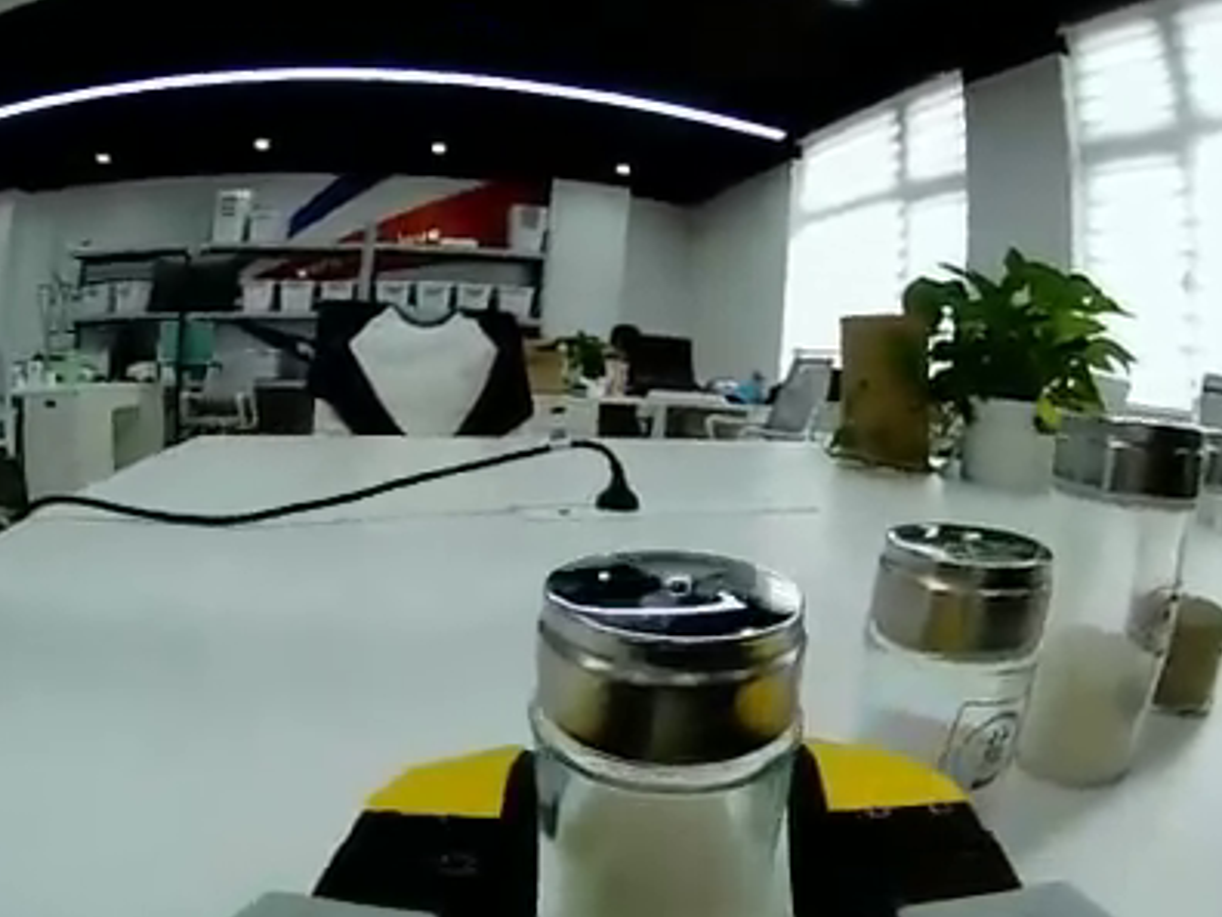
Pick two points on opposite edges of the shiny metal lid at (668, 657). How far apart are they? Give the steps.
True span ≈ 3.9 cm
Endpoints: (538, 657), (800, 657)
Span in the image = 800 − 538 = 262 px
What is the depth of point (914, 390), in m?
0.951
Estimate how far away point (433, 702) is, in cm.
21.6
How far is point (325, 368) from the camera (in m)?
1.093
